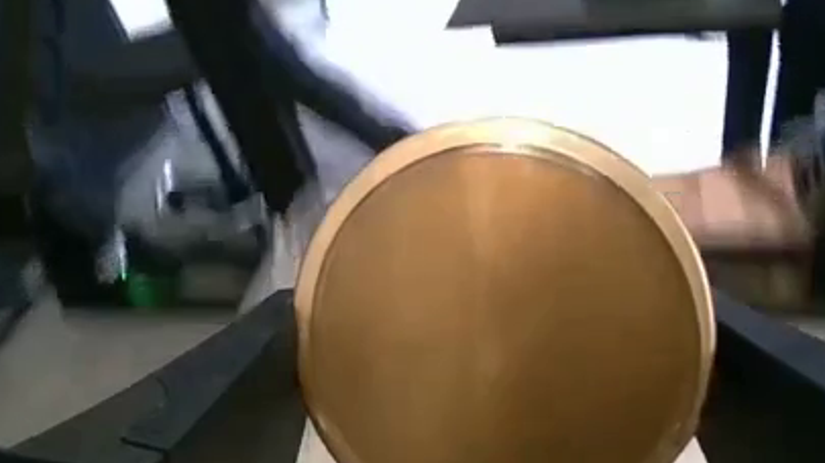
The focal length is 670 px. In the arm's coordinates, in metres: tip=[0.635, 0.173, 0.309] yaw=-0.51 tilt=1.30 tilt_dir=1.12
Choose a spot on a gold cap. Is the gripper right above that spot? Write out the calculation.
Gold cap: pixel (508, 333)
Going straight down, the gripper lands at: (498, 313)
Error right in the image: about 0.001 m
Error up in the image: about -0.013 m
Image right, in the arm's axes = (cos(yaw), sin(yaw)) = (cos(-0.51), sin(-0.51)) = (0.873, -0.488)
Image up, in the arm's axes = (-sin(yaw), cos(yaw)) = (0.488, 0.873)
Move = error right * image right + error up * image up = 0.001 * (0.873, -0.488) + (-0.013) * (0.488, 0.873) = (-0.005, -0.012) m
Goal = tip + move = (0.635, 0.173) + (-0.005, -0.012) = (0.630, 0.161) m
Length of the move = sqrt((-0.005)^2 + (-0.012)^2) = 0.013 m
Lined up (within 0.02 m)? 0.013 < 0.02, so yes
